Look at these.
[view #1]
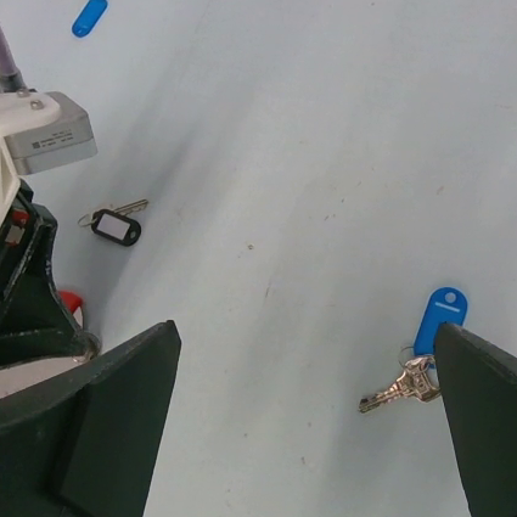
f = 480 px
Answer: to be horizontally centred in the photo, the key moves left.
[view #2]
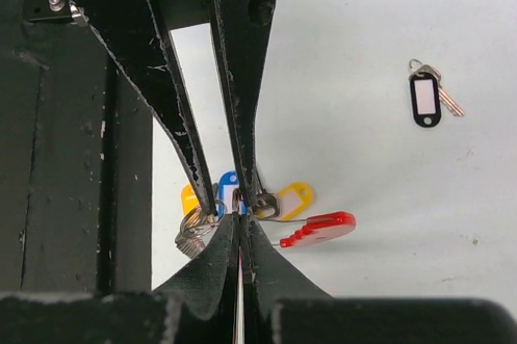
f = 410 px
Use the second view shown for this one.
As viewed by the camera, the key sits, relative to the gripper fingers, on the right.
